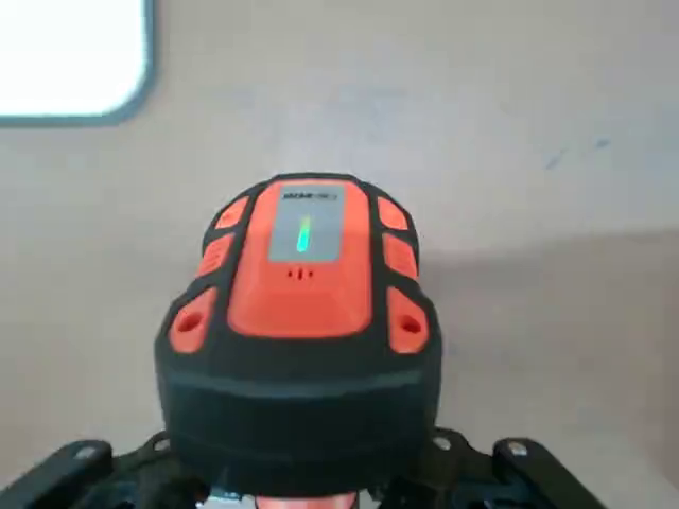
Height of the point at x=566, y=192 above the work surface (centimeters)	0
